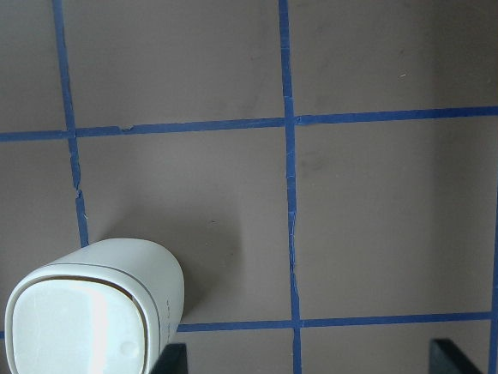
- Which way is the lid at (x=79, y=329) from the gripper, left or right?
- left
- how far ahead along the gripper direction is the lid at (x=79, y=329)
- 16.9 cm
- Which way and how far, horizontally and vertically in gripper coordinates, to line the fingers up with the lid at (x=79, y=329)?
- 17.9 cm to the left, 6.2 cm down
